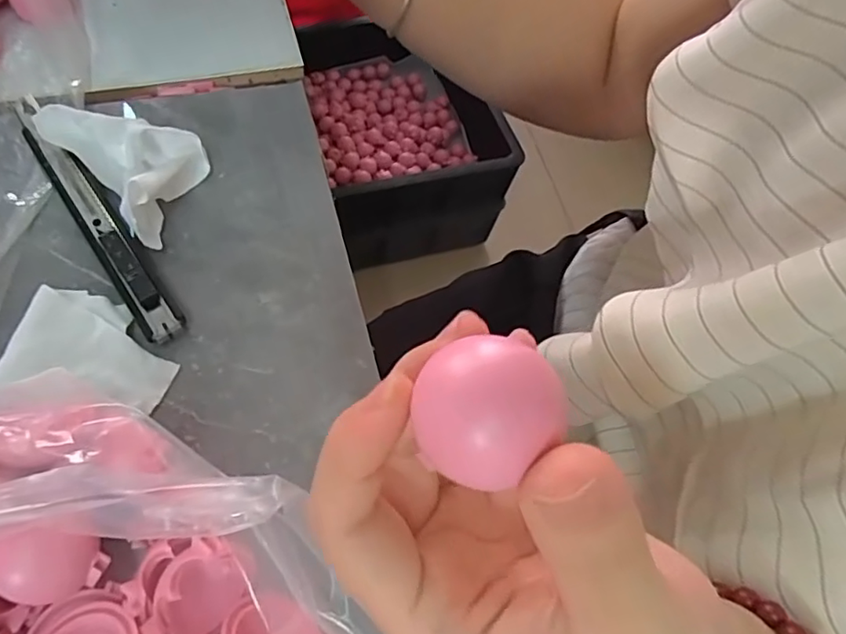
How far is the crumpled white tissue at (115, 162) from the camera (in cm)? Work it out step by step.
Opposite edges: (33, 112), (162, 246)
Physical size parallel to the image plane: about 7.5 cm
Apparent size = sqrt((162 - 33)^2 + (246 - 112)^2) = 186 px
Focal length: about 590 px
Depth = focal length * physical size / apparent size = 590 * 7.5 / 186 = 23.8 cm
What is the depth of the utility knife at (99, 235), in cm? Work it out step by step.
Opposite edges: (22, 103), (171, 340)
Physical size parallel to the image plane: about 11.0 cm
Apparent size = sqrt((171 - 22)^2 + (340 - 103)^2) = 280 px
Depth = focal length * physical size / apparent size = 590 * 11.0 / 280 = 23.2 cm
